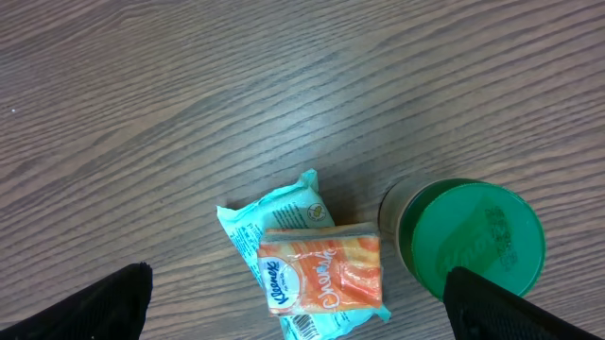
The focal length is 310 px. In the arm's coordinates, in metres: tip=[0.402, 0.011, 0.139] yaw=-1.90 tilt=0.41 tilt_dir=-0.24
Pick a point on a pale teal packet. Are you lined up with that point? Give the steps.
Pale teal packet: pixel (290, 208)
Spot straight below the gripper: (306, 216)
Gap right in the image ~ -0.010 m
Gap up in the image ~ 0.005 m
Image right, in the arm's axes = (cos(yaw), sin(yaw)) = (cos(-1.90), sin(-1.90)) = (-0.323, -0.946)
Image up, in the arm's axes = (-sin(yaw), cos(yaw)) = (0.946, -0.323)
Move = gap right * image right + gap up * image up = -0.010 * (-0.323, -0.946) + 0.005 * (0.946, -0.323) = (0.008, 0.008) m
Target = tip + move = (0.402, 0.011) + (0.008, 0.008) = (0.410, 0.019) m
Distance to move = sqrt(0.008**2 + 0.008**2) = 0.011 m
Lined up (within 0.02 m)? 0.011 < 0.02, so yes
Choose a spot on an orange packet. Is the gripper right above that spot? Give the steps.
Orange packet: pixel (318, 263)
Spot straight below the gripper: (306, 216)
Gap right in the image ~ 0.008 m
Gap up in the image ~ -0.026 m
Image right, in the arm's axes = (cos(yaw), sin(yaw)) = (cos(-1.90), sin(-1.90)) = (-0.323, -0.946)
Image up, in the arm's axes = (-sin(yaw), cos(yaw)) = (0.946, -0.323)
Move = gap right * image right + gap up * image up = 0.008 * (-0.323, -0.946) + (-0.026) * (0.946, -0.323) = (-0.027, 0.001) m
Target = tip + move = (0.402, 0.011) + (-0.027, 0.001) = (0.375, 0.012) m
Distance to move = sqrt((-0.027)**2 + 0.001**2) = 0.027 m
Lined up (within 0.02 m)? 0.027 >= 0.02, so no
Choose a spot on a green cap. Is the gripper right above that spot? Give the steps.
Green cap: pixel (477, 231)
Spot straight below the gripper: (306, 216)
Gap right in the image ~ 0.087 m
Gap up in the image ~ 0.002 m
Image right, in the arm's axes = (cos(yaw), sin(yaw)) = (cos(-1.90), sin(-1.90)) = (-0.323, -0.946)
Image up, in the arm's axes = (-sin(yaw), cos(yaw)) = (0.946, -0.323)
Move = gap right * image right + gap up * image up = 0.087 * (-0.323, -0.946) + 0.002 * (0.946, -0.323) = (-0.026, -0.083) m
Target = tip + move = (0.402, 0.011) + (-0.026, -0.083) = (0.376, -0.072) m
Distance to move = sqrt((-0.026)**2 + (-0.083)**2) = 0.087 m
Lined up (within 0.02 m)? 0.087 >= 0.02, so no
